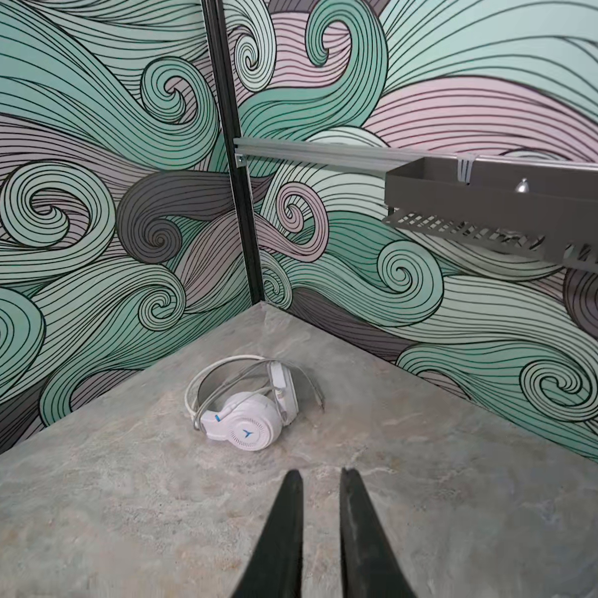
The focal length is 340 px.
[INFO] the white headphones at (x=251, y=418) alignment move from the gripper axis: 9.9 centimetres left, then 30.2 centimetres down
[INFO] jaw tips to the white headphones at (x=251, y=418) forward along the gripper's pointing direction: 31.8 centimetres
